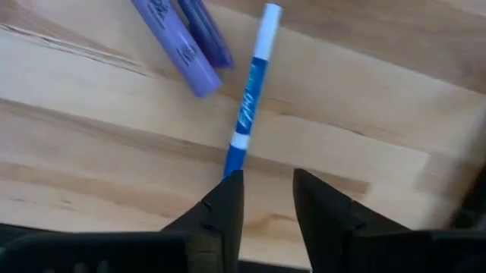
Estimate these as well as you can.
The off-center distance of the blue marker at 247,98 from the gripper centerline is 0.4 inches left.
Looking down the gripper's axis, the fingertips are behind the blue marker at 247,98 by 2.3 inches.
